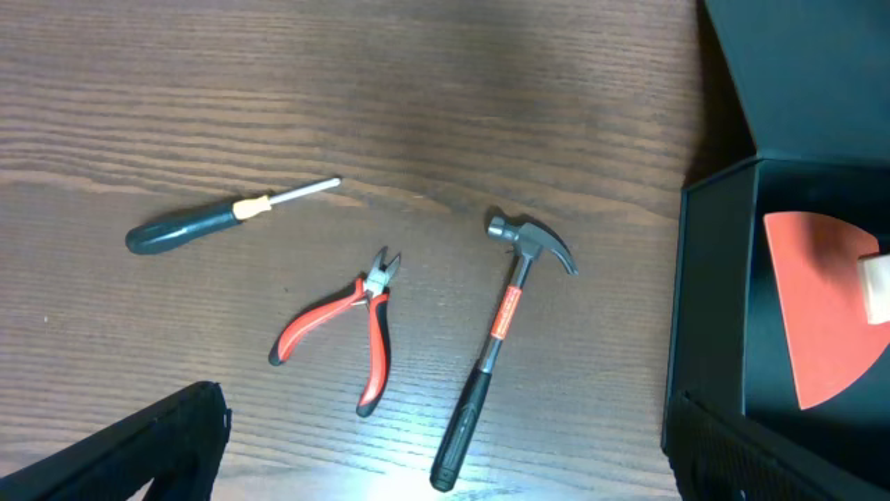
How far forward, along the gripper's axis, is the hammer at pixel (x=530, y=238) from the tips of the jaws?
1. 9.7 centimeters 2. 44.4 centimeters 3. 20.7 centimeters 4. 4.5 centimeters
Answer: 3
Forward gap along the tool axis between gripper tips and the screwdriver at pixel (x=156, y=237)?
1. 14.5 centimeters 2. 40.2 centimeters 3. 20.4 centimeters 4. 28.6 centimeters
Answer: 3
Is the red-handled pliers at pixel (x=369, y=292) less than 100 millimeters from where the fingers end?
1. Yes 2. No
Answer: 2
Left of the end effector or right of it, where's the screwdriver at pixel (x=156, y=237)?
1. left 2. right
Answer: 1
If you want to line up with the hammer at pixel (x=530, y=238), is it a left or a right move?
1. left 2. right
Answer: 2
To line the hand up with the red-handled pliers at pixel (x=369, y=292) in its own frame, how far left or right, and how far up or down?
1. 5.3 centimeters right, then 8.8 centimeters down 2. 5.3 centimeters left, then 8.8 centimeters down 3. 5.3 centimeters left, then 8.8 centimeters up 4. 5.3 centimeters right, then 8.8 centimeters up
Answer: 2
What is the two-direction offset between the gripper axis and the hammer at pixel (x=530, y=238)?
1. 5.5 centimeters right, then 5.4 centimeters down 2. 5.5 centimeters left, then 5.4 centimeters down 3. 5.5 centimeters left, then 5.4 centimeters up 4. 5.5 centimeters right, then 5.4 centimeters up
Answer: 1
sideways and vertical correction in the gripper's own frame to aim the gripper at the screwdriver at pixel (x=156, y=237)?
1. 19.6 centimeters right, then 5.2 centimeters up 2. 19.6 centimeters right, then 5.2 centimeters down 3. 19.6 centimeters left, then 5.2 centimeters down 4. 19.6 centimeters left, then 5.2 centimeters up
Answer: 3
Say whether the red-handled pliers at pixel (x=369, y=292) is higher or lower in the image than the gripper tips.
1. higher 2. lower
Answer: 1
